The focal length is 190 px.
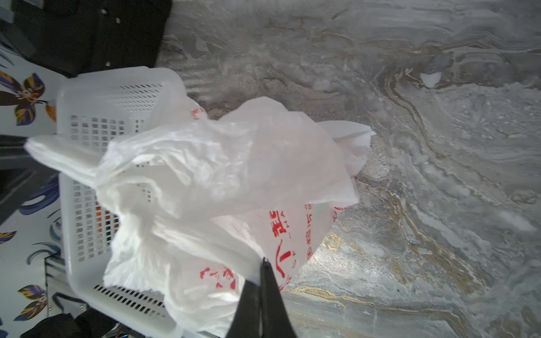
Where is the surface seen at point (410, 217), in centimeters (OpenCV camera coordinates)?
(19.6, 6.4, 25.0)

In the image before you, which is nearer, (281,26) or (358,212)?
(358,212)

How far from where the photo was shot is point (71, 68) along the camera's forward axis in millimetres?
279

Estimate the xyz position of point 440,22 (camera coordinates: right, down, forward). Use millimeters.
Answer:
(221, -165, 234)

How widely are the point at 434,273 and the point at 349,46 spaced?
305mm

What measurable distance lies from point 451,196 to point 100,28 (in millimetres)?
530

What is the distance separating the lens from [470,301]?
232 millimetres

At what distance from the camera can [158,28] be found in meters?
0.363

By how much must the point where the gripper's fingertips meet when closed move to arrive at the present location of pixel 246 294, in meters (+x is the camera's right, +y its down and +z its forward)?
(-0.006, -0.005, -0.024)

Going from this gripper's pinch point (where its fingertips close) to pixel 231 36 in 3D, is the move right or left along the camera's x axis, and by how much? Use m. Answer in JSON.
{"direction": "left", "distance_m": 0.055}

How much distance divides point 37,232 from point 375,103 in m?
0.894

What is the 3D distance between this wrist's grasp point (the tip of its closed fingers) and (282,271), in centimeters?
2.8

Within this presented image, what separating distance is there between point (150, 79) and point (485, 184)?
43.1 cm

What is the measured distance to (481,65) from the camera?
222mm

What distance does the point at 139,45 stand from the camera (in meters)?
0.343

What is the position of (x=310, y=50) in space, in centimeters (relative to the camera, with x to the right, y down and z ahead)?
(7.4, -16.3, 28.7)

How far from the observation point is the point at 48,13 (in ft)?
0.781

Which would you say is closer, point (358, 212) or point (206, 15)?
point (358, 212)

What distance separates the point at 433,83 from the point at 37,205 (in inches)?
36.91

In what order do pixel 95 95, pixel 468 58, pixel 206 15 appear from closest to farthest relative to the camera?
pixel 468 58
pixel 95 95
pixel 206 15

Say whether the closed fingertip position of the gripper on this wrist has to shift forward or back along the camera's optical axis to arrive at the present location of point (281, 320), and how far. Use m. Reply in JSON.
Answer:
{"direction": "back", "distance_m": 0.034}

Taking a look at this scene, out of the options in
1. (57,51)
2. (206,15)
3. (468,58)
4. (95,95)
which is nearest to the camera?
(468,58)

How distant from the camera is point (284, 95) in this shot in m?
0.302

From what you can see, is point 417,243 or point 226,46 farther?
point 226,46

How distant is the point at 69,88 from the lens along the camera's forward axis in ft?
0.993

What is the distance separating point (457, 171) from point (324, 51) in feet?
0.743

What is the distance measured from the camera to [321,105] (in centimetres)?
28.4
